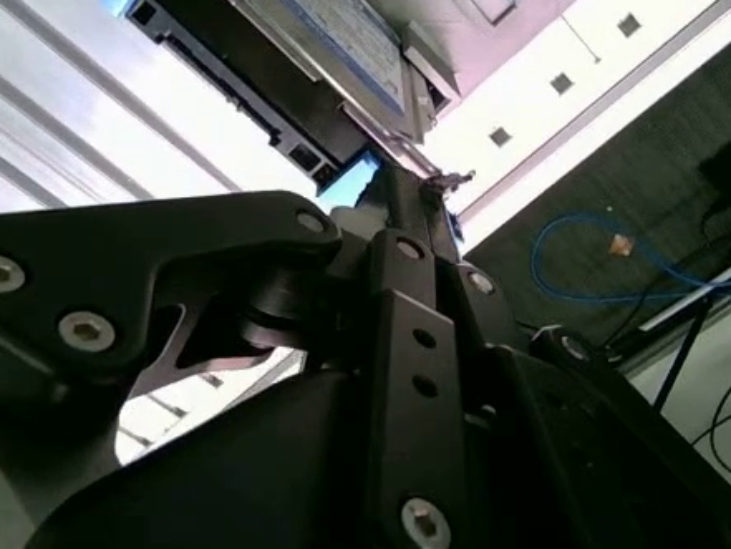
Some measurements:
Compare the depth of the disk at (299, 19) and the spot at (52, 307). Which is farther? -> The disk at (299, 19).
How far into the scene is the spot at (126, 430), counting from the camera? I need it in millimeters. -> Roughly 457 millimeters.
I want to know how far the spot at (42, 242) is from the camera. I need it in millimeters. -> Roughly 80 millimeters.
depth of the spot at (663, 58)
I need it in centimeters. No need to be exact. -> Roughly 32 centimeters.
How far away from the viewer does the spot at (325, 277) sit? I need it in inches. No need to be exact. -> Roughly 4 inches.
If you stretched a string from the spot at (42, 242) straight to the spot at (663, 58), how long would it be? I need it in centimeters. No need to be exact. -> Roughly 32 centimeters.
